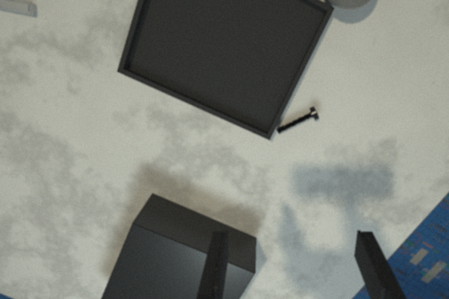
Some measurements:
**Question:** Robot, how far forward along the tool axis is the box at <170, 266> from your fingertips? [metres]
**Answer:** 0.120 metres.

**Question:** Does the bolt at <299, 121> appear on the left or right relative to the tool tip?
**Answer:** Right.

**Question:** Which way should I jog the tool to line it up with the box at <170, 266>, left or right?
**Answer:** Left.

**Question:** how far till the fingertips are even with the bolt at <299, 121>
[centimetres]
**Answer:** 17.0 centimetres.

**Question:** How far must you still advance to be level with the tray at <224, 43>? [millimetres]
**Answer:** 176 millimetres.

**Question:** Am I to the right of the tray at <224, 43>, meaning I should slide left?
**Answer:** Yep.

